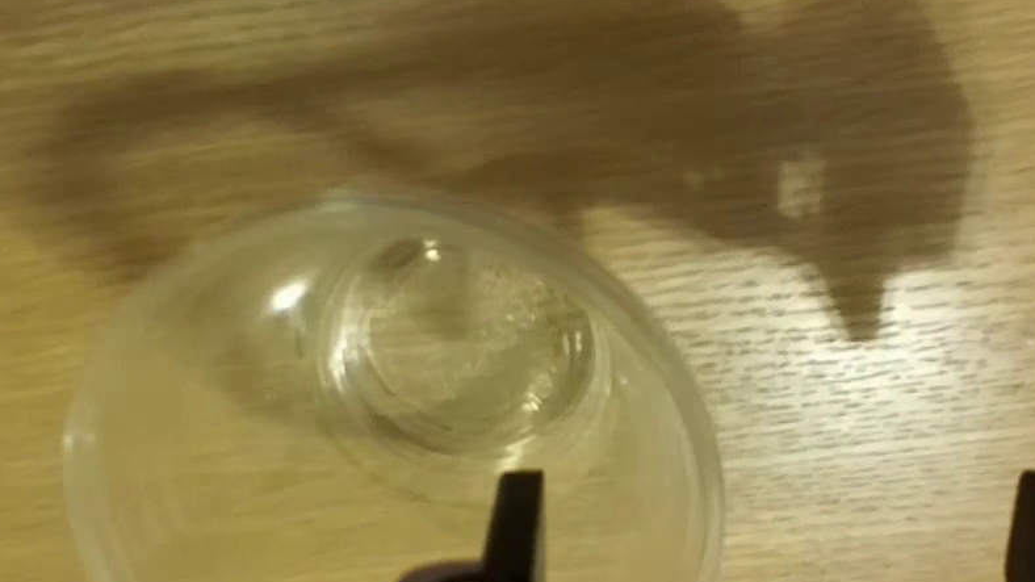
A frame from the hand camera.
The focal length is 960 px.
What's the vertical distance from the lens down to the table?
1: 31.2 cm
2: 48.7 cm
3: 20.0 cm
3
